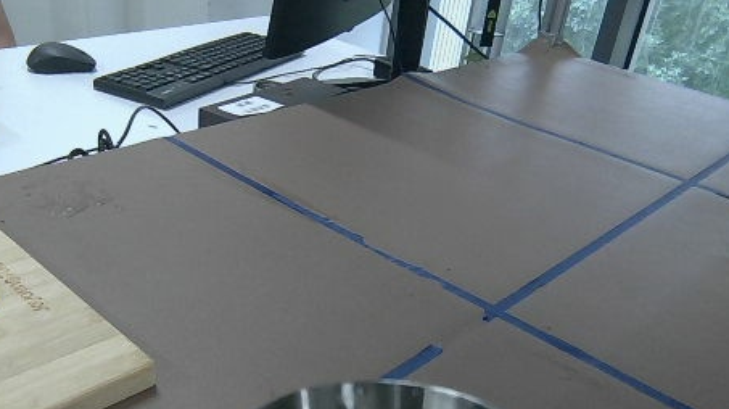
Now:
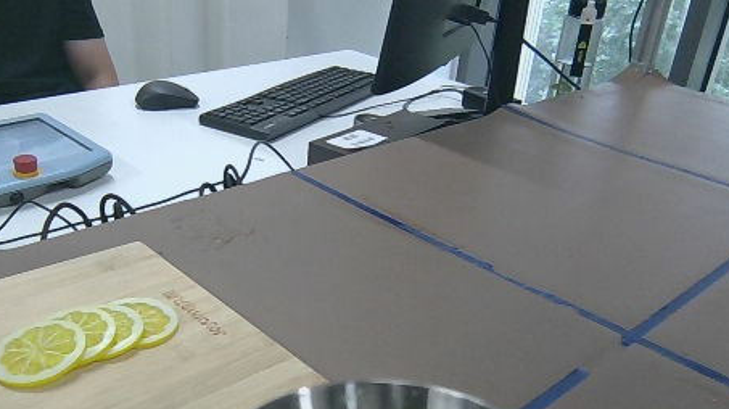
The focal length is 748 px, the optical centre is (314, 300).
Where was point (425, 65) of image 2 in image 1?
[324, 29]
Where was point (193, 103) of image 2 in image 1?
[90, 67]
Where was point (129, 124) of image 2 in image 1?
[15, 87]
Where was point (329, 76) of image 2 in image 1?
[238, 42]
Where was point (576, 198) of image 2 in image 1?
[463, 169]
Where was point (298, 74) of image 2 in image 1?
[206, 40]
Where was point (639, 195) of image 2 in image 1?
[528, 166]
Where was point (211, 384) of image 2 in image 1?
[19, 365]
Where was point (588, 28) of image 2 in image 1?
out of view
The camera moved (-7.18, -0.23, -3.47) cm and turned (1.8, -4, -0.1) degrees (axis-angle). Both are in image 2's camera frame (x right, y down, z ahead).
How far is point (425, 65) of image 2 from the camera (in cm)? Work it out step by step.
Same point in image 1: (324, 29)
Lens distortion: small
With the camera's turn undone = (324, 29) rotated by (-1.8, 4, 0.1) degrees = (376, 55)
Parallax in x = 376 − 425 = -49 px
Pixels from centre = 376 − 314 = 62 px
Depth = (focal length × move right − pixels from centre × move ahead) / parallax = (748 × (-7.18) − 62 × (-3.47)) / (-49) = (-5370.64 − (-215.14)) / (-49) = -5155.5 / (-49) = 105.2 cm
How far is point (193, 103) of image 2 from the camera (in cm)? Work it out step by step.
Same point in image 1: (90, 67)
Lens distortion: small
With the camera's turn undone = (90, 67) rotated by (-1.8, 4, 0.1) degrees = (148, 96)
Parallax in x = 148 − 193 = -45 px
Pixels from centre = 148 − 314 = -166 px
Depth = (focal length × move right − pixels from centre × move ahead) / parallax = (748 × (-7.18) − (-166) × (-3.47)) / (-45) = (-5370.64 − 576.02) / (-45) = -5946.66 / (-45) = 132.1 cm
